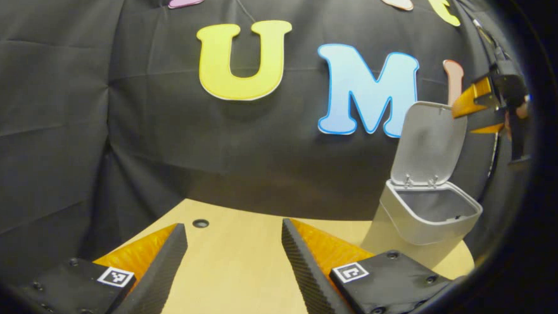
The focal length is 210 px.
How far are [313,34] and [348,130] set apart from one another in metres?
0.375

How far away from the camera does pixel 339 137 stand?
64.7 centimetres

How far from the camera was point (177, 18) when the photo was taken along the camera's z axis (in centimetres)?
54.2

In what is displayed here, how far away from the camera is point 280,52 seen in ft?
1.892

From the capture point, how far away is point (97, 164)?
0.646 m

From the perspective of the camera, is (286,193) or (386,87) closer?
(386,87)

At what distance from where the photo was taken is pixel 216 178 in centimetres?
73.0

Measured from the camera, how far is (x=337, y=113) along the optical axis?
621 millimetres

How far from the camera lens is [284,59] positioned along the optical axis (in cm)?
58.4

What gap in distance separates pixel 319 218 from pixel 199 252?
45.4 centimetres

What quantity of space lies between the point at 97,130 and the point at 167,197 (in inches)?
19.15

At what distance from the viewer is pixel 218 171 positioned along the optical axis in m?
0.719

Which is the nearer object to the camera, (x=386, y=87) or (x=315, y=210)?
(x=386, y=87)

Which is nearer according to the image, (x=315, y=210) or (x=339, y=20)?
(x=339, y=20)

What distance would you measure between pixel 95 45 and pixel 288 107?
3.011 ft

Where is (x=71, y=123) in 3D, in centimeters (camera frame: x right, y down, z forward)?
(-80.8, -12.4, 47.3)

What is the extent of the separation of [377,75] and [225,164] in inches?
25.28

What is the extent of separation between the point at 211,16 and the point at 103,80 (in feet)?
1.985

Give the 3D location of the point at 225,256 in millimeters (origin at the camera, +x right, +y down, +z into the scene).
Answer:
(-133, 329, 507)

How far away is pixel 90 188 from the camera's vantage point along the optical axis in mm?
602

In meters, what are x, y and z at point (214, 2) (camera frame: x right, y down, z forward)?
(-0.202, -0.655, 0.522)
